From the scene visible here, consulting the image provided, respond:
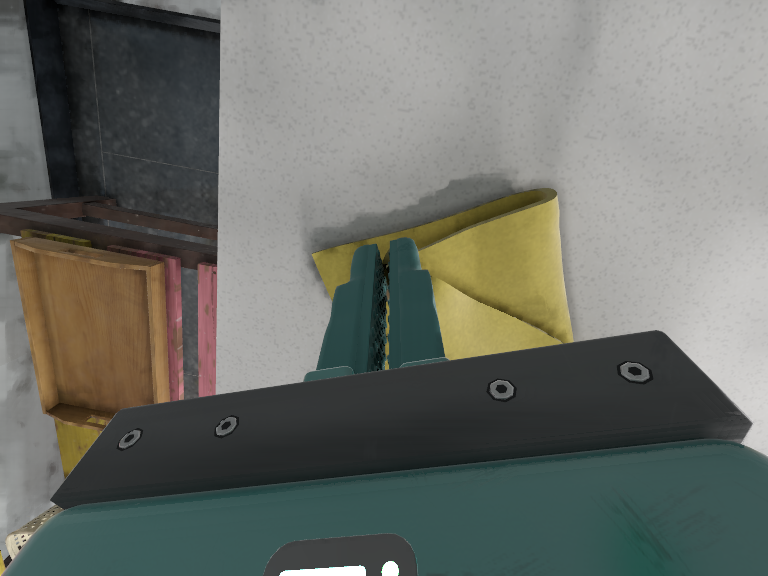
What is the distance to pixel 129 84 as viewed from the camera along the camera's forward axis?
103.1cm

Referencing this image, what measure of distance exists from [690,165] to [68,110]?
1.52 meters

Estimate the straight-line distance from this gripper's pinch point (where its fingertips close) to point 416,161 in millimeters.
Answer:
71

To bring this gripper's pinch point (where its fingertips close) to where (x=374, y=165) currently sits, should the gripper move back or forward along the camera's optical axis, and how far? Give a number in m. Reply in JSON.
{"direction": "forward", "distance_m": 0.041}

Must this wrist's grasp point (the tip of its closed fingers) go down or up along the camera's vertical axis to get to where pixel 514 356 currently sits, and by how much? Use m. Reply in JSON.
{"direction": "down", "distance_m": 0.024}

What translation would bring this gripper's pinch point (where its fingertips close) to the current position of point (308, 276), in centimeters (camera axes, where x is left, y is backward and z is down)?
(4.9, -6.5, 0.5)

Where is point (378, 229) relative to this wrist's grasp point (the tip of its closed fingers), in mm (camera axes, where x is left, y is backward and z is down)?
(5, -52, -23)

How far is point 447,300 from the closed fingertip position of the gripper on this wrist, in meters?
0.04

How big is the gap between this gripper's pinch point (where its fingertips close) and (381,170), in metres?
0.07

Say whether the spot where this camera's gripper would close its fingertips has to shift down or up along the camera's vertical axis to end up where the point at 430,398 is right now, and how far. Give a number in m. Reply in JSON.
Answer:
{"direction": "down", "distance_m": 0.031}

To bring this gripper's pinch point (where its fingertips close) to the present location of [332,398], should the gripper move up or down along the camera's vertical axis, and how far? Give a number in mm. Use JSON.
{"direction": "down", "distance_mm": 33}

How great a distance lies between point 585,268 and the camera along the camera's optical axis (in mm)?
203

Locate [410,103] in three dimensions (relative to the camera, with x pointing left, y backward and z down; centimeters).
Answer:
(-1.4, -18.2, -9.7)

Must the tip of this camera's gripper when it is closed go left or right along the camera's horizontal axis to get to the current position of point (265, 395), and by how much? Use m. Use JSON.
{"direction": "left", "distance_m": 0.026}

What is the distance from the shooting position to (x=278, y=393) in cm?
6.9

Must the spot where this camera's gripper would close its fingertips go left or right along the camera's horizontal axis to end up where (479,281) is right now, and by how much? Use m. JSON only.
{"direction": "right", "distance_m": 0.051}

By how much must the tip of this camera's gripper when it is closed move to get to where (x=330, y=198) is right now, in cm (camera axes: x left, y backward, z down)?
(3.3, -4.8, -4.0)

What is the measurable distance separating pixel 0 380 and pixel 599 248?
1.54m

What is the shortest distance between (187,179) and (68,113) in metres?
0.40

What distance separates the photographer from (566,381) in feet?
0.18
